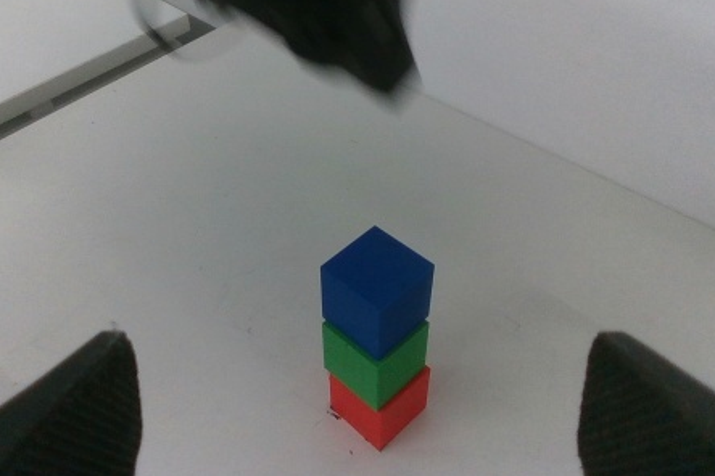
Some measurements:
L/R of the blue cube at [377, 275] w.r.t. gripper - right
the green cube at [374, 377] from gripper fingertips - 34.0 centimeters
